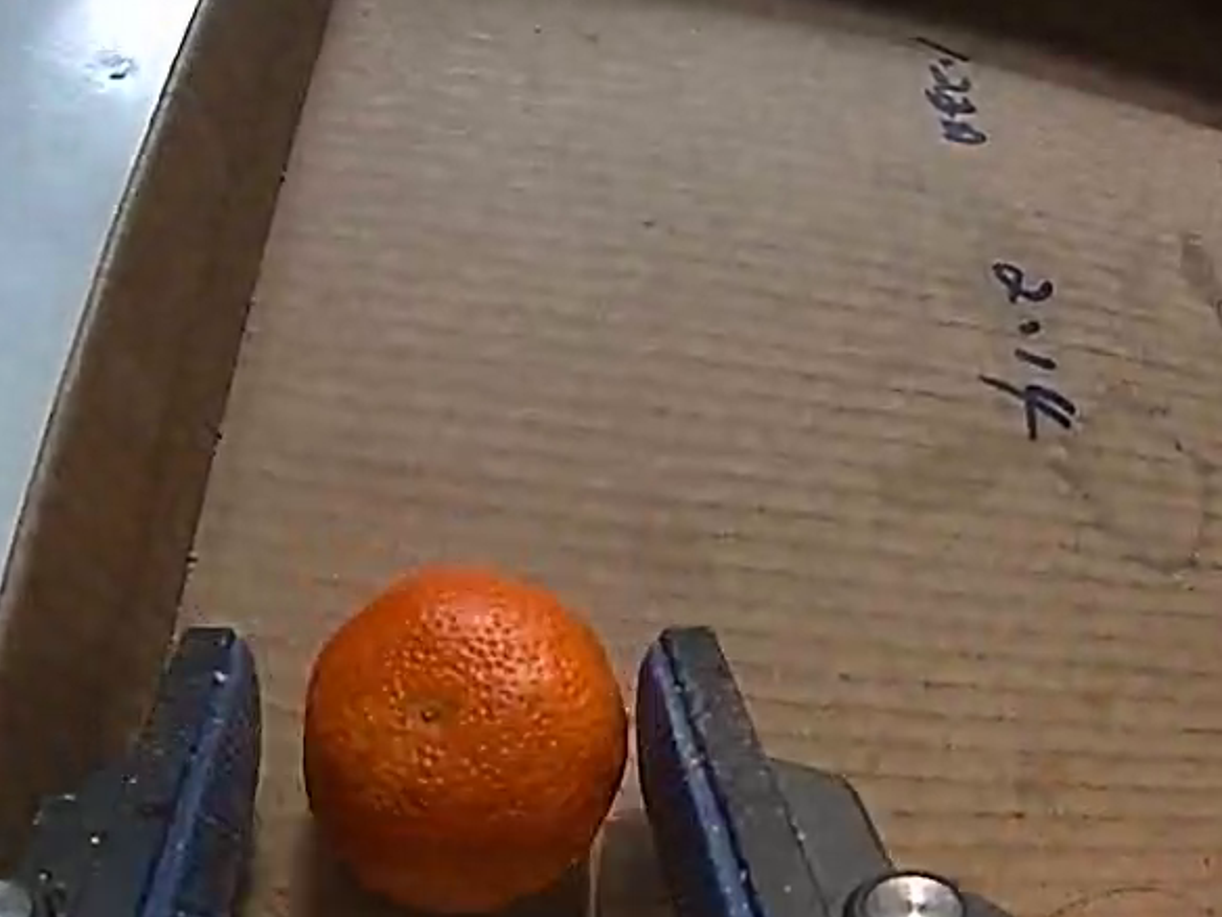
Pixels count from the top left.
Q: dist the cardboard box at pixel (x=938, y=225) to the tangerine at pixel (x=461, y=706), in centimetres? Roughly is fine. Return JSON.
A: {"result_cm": 11}
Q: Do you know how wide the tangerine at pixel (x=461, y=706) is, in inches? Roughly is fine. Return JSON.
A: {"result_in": 1}
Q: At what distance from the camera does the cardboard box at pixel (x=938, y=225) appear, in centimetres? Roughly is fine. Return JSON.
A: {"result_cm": 17}
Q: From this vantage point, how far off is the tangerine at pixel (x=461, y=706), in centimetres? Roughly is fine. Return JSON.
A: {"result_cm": 10}
